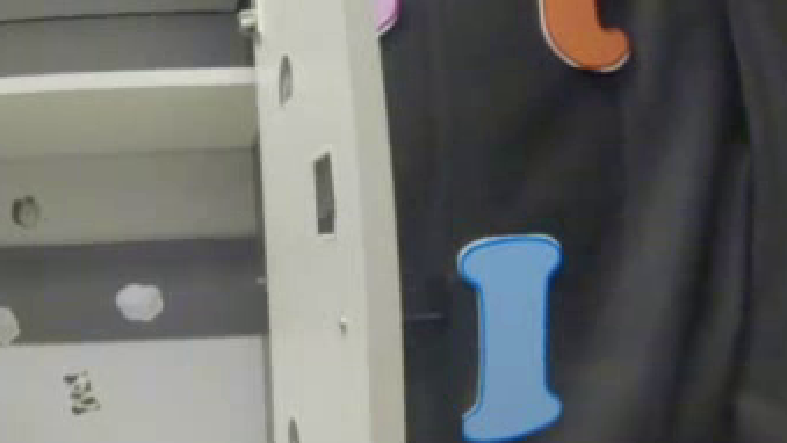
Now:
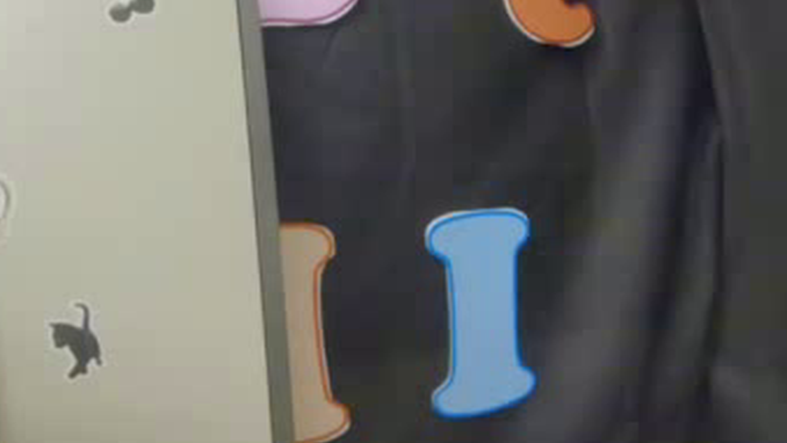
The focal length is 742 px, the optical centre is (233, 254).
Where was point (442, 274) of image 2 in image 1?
[473, 300]
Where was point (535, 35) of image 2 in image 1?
[570, 60]
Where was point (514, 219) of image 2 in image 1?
[546, 245]
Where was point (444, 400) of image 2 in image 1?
[472, 425]
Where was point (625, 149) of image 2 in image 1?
[656, 174]
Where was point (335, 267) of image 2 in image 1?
hidden
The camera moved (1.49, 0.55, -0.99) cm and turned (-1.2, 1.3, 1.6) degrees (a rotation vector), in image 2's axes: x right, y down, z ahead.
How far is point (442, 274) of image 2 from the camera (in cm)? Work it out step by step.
In image 1: (473, 300)
Lens distortion: too large to triangulate
Estimated depth ≈ 97.2 cm
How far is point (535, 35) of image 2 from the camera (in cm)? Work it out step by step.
In image 1: (570, 60)
Lens distortion: too large to triangulate
Estimated depth ≈ 99.8 cm
